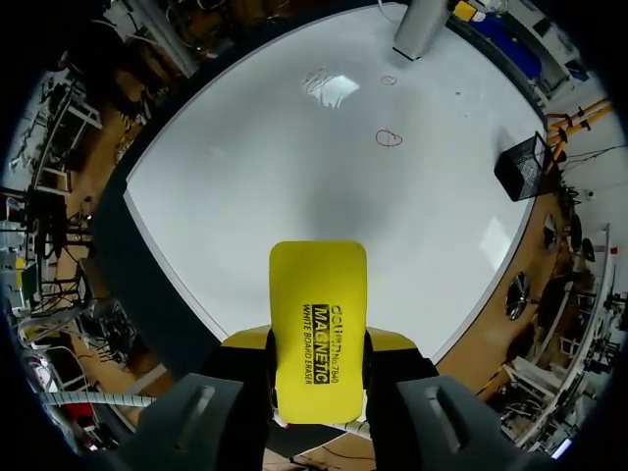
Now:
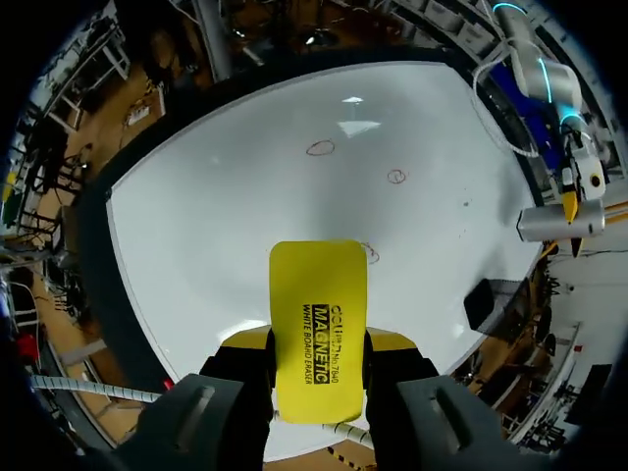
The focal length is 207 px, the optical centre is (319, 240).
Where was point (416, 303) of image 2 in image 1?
[453, 176]
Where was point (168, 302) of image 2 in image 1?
[206, 250]
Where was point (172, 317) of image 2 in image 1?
[213, 265]
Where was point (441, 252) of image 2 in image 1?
[454, 130]
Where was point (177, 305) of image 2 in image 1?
[216, 248]
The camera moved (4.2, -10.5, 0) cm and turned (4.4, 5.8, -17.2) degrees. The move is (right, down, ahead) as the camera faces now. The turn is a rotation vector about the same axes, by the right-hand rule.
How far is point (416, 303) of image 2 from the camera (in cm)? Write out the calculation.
Match in image 1: (453, 176)
Lens distortion: too large to triangulate
Depth by eye ≈ 26.2 cm
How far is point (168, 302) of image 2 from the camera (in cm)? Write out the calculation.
Match in image 1: (206, 250)
Lens distortion: too large to triangulate
Depth by eye ≈ 22.6 cm
